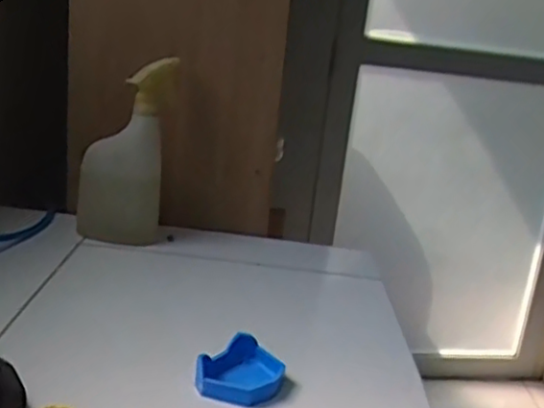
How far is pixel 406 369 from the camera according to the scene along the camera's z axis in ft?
2.216

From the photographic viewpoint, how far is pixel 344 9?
1.537m

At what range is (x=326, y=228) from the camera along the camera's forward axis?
1.730 m

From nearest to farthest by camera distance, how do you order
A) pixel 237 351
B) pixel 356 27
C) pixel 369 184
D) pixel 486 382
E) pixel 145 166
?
pixel 237 351
pixel 145 166
pixel 356 27
pixel 369 184
pixel 486 382

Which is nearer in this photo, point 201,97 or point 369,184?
point 201,97

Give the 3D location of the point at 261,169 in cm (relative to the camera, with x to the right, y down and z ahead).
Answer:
(-1.4, -4.8, 94.1)

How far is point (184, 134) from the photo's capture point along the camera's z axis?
931 mm

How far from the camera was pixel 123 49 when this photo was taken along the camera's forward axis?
2.903ft

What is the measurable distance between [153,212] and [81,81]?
195 mm

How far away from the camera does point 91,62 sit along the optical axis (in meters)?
0.886

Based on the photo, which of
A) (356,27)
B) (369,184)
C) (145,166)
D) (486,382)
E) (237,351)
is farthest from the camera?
(486,382)

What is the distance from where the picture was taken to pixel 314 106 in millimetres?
1647

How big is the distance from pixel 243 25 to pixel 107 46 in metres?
0.177

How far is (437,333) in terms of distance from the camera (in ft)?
6.551

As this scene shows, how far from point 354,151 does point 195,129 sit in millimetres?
930

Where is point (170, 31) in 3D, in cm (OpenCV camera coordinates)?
(-13.0, -22.2, 87.7)

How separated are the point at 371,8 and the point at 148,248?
956 mm

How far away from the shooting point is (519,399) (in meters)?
1.962

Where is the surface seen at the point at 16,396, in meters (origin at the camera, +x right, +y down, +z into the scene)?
(-0.191, 0.145, 0.519)

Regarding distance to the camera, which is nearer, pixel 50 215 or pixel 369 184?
pixel 50 215

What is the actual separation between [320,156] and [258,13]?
0.848 meters

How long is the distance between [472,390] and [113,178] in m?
1.533

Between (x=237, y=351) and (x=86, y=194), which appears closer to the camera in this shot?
(x=237, y=351)
